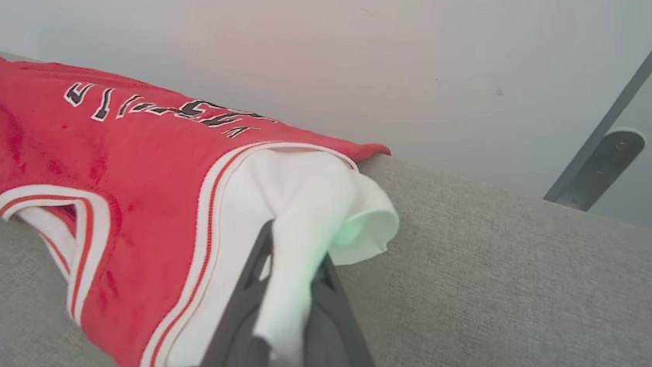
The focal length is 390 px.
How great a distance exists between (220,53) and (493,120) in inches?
13.54

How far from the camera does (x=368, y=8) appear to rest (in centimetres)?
38.8

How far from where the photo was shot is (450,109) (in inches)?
18.05

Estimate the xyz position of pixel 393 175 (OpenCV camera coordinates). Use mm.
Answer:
(51, -6, 304)

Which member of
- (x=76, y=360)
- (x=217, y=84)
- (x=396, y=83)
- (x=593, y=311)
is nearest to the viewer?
(x=76, y=360)

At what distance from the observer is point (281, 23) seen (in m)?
0.433

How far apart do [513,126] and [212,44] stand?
1.234 feet

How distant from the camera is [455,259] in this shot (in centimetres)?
25.9

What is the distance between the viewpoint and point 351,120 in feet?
1.711

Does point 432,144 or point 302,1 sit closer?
point 302,1

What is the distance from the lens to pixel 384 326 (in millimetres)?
227

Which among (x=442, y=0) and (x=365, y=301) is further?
(x=442, y=0)

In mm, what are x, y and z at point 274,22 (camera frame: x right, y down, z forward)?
(-59, -185, 435)

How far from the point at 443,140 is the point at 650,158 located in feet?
0.811

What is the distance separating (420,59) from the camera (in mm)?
416

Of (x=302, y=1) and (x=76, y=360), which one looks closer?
(x=76, y=360)

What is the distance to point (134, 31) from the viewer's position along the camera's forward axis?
514 millimetres

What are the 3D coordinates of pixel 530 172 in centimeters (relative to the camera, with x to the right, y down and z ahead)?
(24.9, -1.3, 50.2)

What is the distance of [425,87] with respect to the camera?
1.454 feet

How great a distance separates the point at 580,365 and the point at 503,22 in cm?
27.8

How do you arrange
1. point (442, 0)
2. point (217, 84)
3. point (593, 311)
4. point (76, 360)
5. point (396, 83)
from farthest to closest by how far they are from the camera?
point (217, 84) → point (396, 83) → point (442, 0) → point (593, 311) → point (76, 360)

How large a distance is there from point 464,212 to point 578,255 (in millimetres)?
73

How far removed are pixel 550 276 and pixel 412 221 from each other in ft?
0.288
